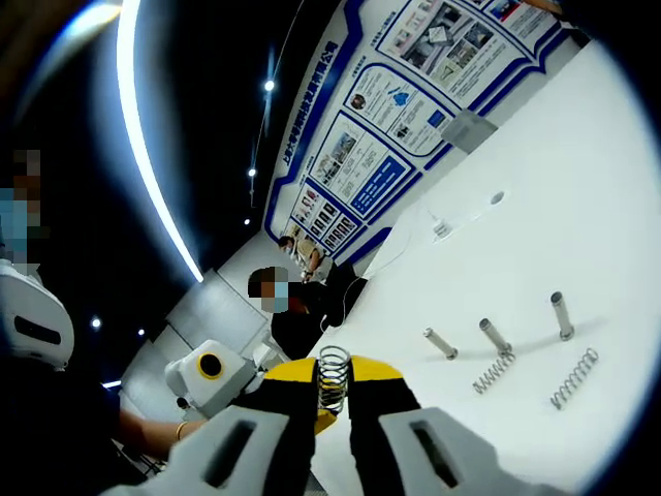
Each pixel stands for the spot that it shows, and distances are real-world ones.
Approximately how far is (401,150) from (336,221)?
5.559 feet

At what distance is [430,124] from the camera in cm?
168.3

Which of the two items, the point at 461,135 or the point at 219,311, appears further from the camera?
the point at 219,311

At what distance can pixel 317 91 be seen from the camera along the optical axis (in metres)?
1.985

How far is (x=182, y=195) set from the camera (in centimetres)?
246.7

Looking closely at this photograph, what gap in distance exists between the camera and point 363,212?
304.4 cm

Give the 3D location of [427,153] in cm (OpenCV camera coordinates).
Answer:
(96.3, -106.2, 193.6)

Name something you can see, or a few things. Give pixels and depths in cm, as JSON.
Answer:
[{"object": "short upright metal pins", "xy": [494, 336], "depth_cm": 15.2}]

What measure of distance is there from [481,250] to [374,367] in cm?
34.2

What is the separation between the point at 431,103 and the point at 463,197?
5.401 ft

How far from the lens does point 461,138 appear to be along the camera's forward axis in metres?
1.045

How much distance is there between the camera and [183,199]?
2.540 m

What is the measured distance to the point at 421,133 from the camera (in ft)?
5.917

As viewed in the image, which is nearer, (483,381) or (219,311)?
(483,381)

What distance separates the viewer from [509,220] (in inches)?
11.37

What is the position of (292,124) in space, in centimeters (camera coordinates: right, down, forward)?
(-56.1, -176.9, 251.6)

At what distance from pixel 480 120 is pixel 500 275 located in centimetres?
145.5

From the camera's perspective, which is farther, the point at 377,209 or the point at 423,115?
the point at 377,209
